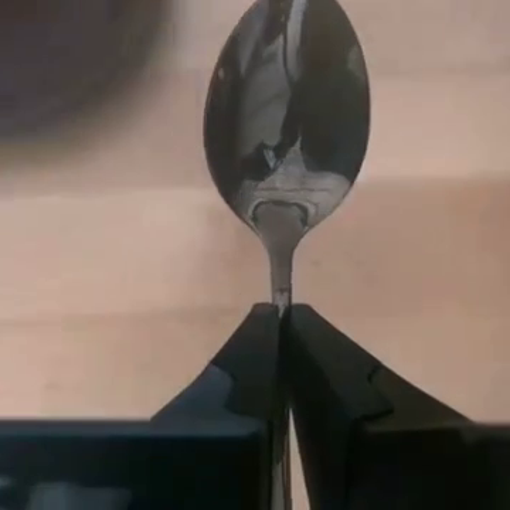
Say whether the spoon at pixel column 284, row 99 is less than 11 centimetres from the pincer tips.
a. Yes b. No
a.
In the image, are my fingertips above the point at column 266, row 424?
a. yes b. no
a.
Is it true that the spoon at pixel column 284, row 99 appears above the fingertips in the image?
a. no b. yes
b.
